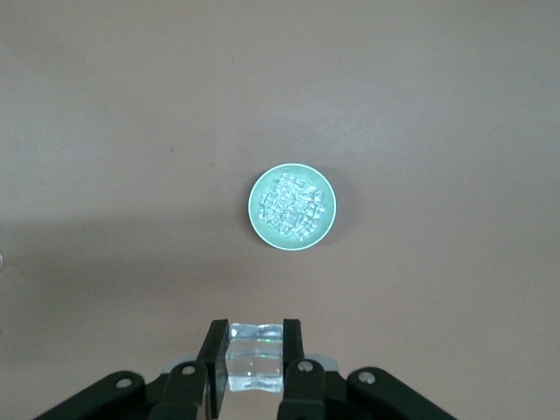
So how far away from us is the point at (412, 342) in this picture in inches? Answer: approx. 25 inches
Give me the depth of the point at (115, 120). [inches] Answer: approx. 23 inches
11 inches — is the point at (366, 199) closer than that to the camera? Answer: no
